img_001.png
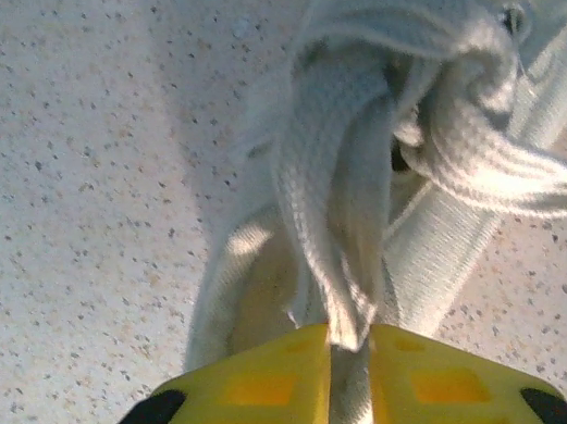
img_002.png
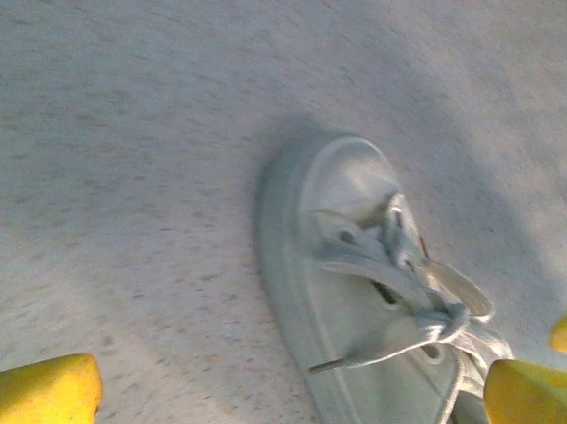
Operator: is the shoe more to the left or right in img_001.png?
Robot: Right.
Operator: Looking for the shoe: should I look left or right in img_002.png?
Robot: Right.
